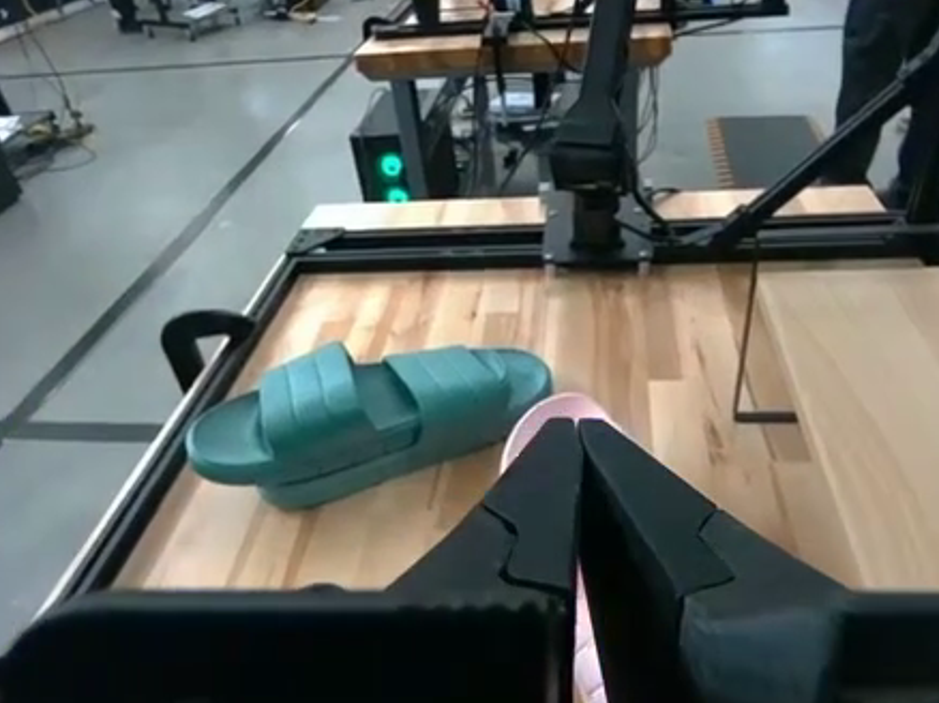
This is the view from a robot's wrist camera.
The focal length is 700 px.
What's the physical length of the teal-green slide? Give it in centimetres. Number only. 28.7
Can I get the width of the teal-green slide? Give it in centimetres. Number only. 11.6
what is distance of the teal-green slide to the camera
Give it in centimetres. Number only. 52.8
